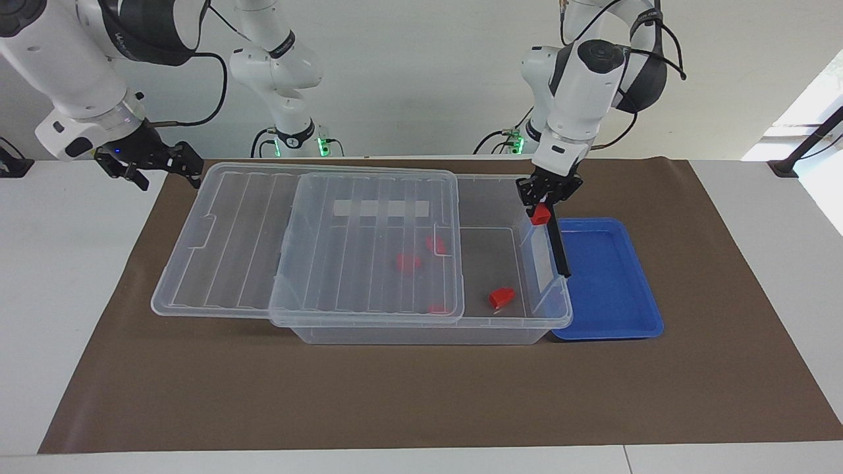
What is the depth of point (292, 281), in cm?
79.4
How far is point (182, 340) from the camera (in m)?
0.901
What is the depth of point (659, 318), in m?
0.925
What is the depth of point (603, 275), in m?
1.014
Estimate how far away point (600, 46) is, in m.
0.598
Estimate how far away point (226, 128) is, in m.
1.887
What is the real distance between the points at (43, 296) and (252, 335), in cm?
51.8
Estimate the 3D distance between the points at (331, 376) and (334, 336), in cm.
8.8
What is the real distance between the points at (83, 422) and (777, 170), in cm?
191.5
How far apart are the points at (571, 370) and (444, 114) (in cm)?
134.3
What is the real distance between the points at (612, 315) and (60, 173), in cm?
156.2
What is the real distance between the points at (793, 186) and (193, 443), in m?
1.726
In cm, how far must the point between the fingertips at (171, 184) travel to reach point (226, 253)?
16.5
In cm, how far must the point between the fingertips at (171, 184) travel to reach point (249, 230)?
16.8
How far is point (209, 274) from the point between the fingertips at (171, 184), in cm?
18.1
